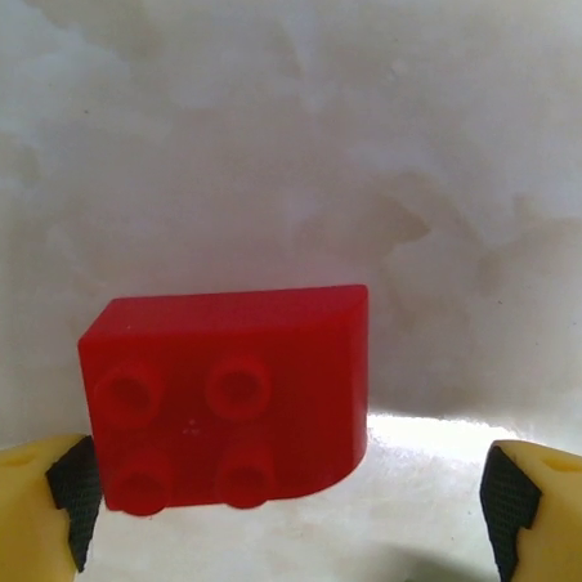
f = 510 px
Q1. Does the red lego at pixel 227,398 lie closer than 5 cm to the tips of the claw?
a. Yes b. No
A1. a.

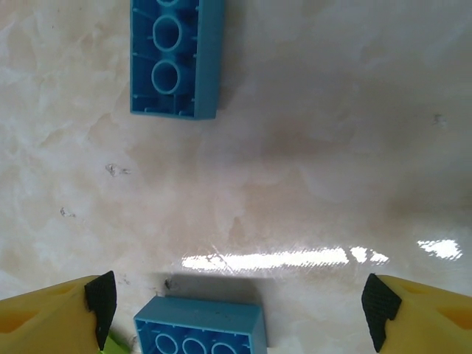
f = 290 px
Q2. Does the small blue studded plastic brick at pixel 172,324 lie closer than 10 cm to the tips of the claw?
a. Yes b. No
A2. a.

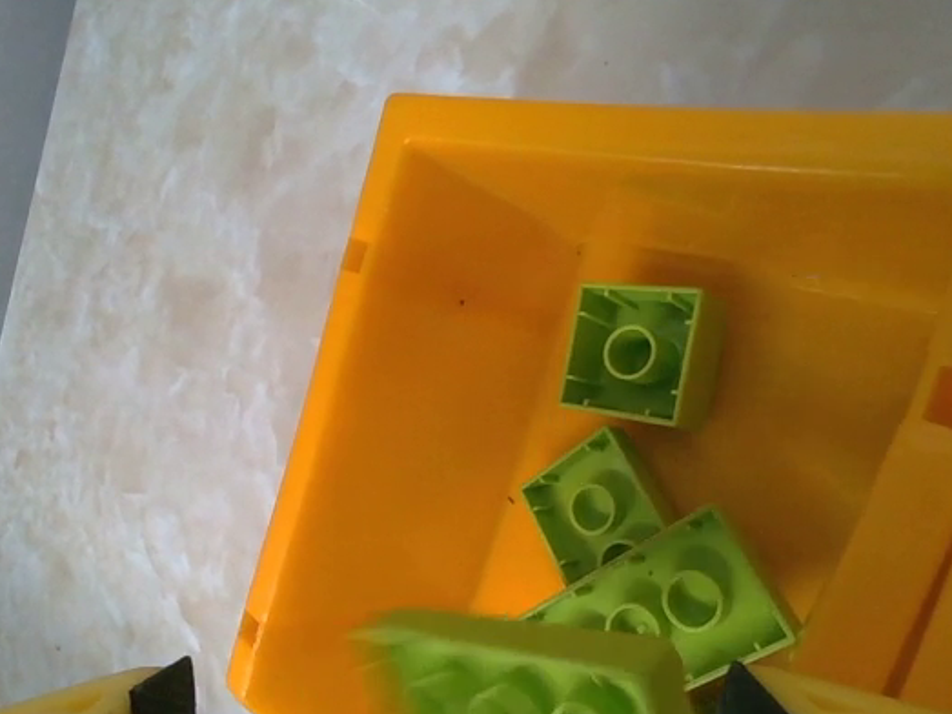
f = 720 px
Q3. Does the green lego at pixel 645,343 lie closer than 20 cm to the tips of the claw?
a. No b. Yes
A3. b.

